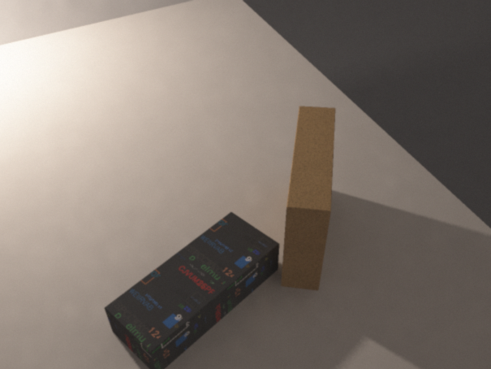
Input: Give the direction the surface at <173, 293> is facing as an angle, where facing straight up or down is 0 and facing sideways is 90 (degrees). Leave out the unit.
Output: 0
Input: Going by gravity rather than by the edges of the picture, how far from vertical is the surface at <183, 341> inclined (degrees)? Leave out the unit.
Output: 0
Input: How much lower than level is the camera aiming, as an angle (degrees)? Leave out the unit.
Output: 42
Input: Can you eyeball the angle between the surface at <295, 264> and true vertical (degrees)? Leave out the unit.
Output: 0
